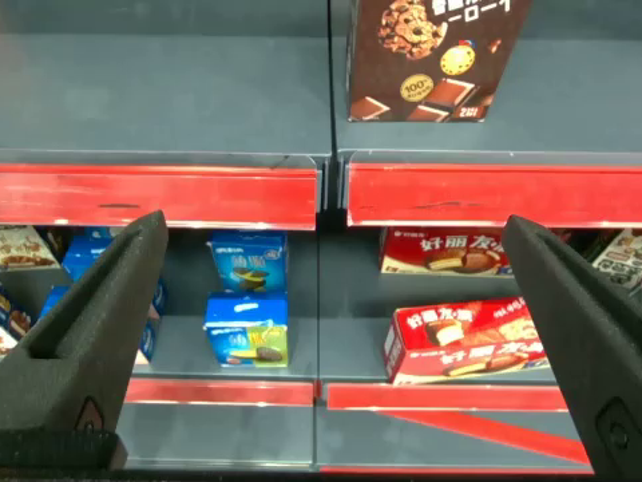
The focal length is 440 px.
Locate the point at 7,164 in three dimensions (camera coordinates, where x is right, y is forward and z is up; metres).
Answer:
(-0.193, 0.261, 0.047)

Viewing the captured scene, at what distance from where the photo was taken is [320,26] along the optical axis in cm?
34.4

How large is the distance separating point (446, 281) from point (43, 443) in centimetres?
64.7

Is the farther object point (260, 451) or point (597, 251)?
point (260, 451)

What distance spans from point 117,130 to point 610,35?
14.51 inches

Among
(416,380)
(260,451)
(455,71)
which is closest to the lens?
(455,71)

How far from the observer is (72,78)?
11.81 inches

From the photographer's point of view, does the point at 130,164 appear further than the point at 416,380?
No

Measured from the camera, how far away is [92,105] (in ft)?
0.929

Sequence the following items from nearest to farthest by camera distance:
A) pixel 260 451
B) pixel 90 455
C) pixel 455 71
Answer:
pixel 90 455
pixel 455 71
pixel 260 451

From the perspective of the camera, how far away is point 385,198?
0.266m

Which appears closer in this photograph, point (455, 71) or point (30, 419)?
point (30, 419)

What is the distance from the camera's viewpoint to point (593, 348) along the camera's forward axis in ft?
0.282

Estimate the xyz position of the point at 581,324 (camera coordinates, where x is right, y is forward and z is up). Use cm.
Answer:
(5.3, 9.0, -1.7)

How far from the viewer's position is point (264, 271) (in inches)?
23.09

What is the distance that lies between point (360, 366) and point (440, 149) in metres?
0.394

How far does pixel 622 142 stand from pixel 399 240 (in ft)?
1.171

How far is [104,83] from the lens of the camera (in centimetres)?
29.7

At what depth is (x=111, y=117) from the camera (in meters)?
0.276

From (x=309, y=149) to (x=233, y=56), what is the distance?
0.374 ft

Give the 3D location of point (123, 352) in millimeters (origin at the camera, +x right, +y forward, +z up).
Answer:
(-42, 91, -24)

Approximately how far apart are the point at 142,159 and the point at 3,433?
0.732 feet

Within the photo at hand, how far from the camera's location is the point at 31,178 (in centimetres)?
26.0
